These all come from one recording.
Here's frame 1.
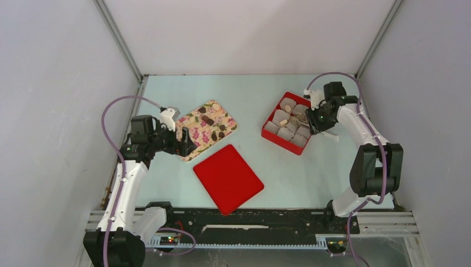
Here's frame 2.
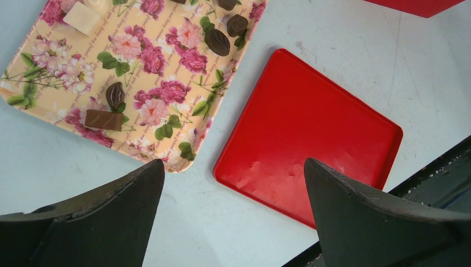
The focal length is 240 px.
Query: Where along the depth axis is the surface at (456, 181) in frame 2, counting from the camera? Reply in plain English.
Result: 41 cm.
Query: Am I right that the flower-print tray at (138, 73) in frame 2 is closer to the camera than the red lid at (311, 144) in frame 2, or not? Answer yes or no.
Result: Yes.
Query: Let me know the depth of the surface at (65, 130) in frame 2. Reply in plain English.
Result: It's about 27 cm away.
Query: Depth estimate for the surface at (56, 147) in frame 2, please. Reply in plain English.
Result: The surface at (56, 147) in frame 2 sits about 26 cm away.
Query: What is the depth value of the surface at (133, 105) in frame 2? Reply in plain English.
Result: Roughly 28 cm.
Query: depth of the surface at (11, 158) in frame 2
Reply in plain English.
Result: Around 25 cm.
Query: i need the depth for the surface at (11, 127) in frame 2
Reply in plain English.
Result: Its depth is about 25 cm.
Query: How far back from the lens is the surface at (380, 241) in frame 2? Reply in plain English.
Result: I'd say 7 cm.
